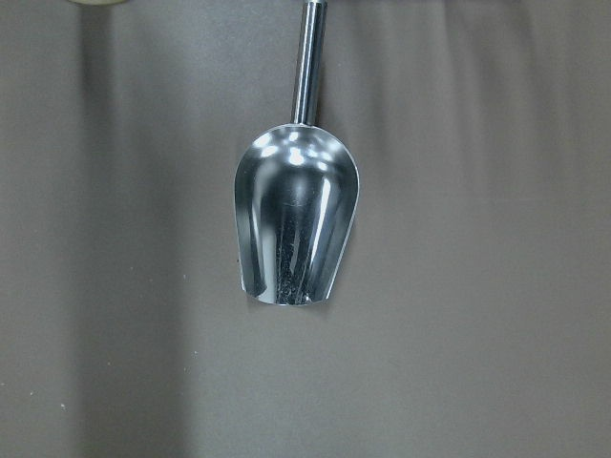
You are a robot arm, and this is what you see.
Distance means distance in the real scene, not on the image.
| direct distance point x=327, y=85–point x=439, y=31 | 113 mm |
| point x=439, y=31 depth (from camera) | 393 mm |
| point x=552, y=255 depth from viewpoint | 394 mm |
| sensor-to-point x=474, y=397 distance | 384 mm |
| point x=203, y=198 distance from lens | 371 mm |
| point x=423, y=343 camera distance | 382 mm |
| distance camera to point x=327, y=85 | 384 mm |
| point x=151, y=43 camera range | 372 mm |
